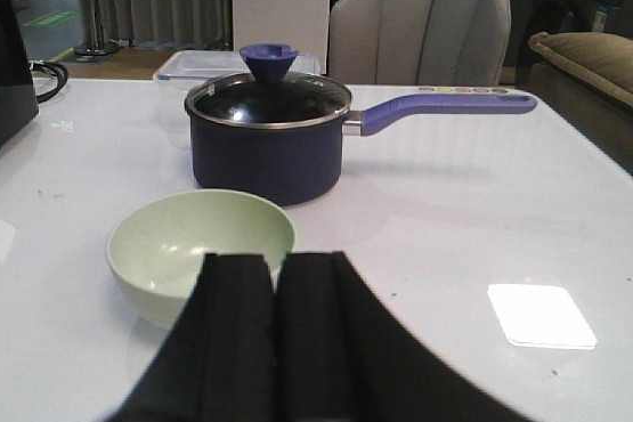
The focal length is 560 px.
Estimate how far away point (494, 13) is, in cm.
140.9
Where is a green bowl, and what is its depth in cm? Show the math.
Position in the image: (157, 248)
Edge pixels: (119, 285), (278, 206)
Apparent size = √((278 − 119)² + (285 − 206)²) = 178 px
True size ≈ 13.5 cm
Distance = focal length × true size / apparent size = 560 × 13.5 / 178 = 42.5 cm
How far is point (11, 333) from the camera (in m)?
0.393
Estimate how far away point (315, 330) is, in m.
0.090
